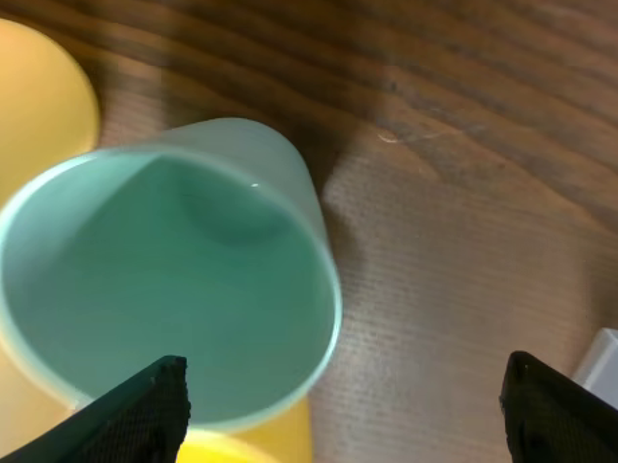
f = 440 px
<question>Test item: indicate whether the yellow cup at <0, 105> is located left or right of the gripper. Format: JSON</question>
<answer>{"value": "left"}</answer>
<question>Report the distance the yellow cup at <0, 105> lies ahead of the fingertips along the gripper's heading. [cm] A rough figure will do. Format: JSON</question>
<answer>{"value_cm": 3}</answer>
